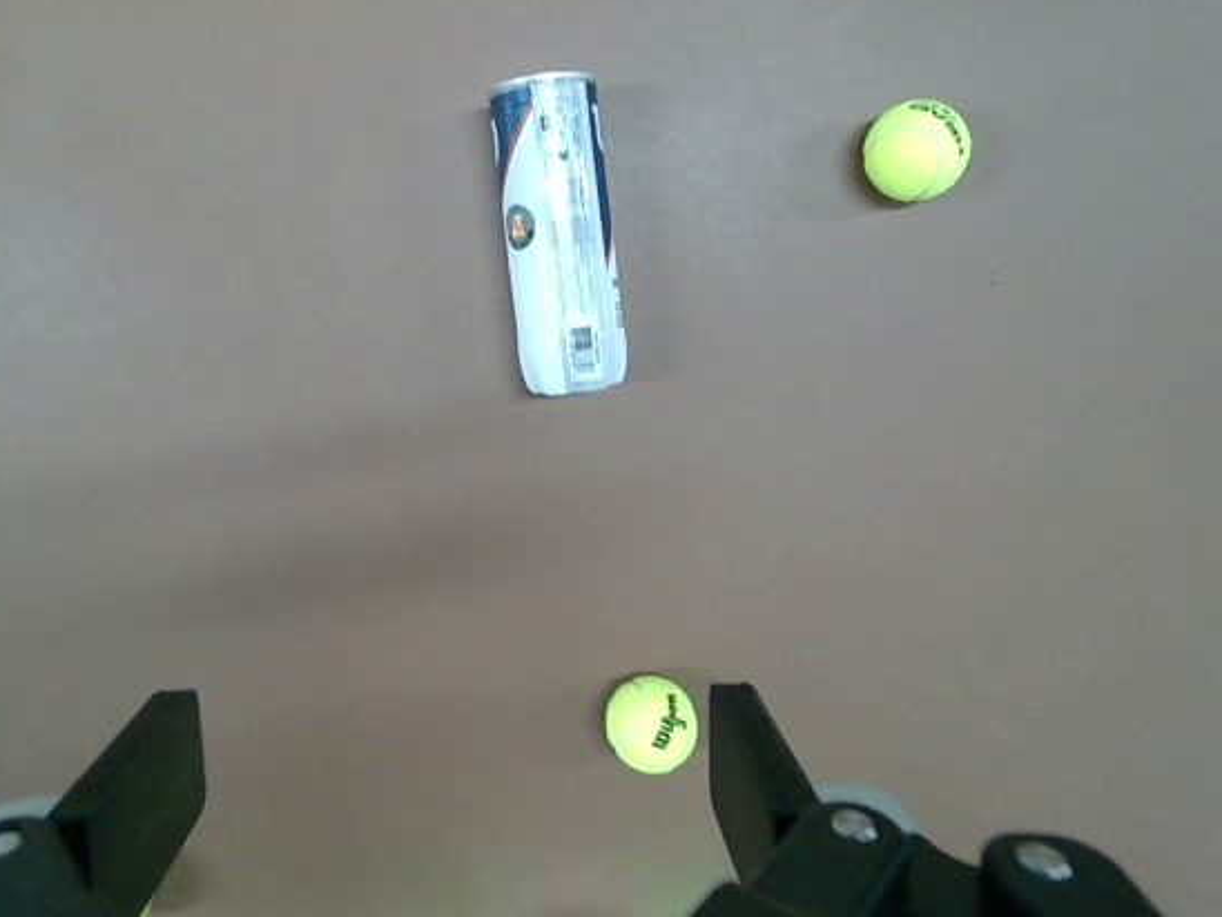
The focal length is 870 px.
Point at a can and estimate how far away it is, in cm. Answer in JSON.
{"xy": [556, 215], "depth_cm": 56.6}
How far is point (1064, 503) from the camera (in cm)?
64.5
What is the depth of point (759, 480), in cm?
65.3
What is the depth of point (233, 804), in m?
0.71
